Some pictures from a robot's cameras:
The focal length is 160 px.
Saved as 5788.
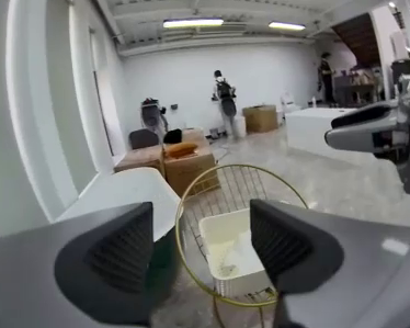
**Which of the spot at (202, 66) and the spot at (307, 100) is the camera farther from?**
The spot at (307, 100)

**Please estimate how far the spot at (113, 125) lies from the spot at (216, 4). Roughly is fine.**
2.7 metres

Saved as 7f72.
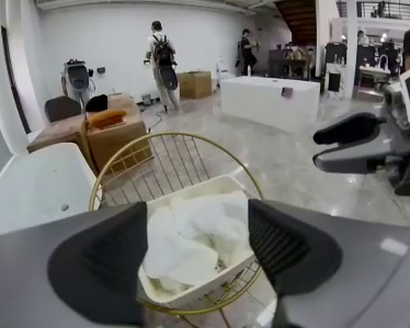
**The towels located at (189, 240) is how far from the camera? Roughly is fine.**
0.4 metres

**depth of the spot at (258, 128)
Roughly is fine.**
2.1 metres

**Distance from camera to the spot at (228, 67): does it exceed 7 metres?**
No

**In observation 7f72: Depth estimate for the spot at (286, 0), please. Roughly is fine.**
2.8 metres

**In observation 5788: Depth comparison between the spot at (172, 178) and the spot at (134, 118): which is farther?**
The spot at (134, 118)

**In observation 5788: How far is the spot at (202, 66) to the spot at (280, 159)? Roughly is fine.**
2.8 metres

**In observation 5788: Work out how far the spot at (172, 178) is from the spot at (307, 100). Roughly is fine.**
5.0 metres

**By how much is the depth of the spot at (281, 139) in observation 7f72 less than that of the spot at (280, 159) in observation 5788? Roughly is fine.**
0.5 metres

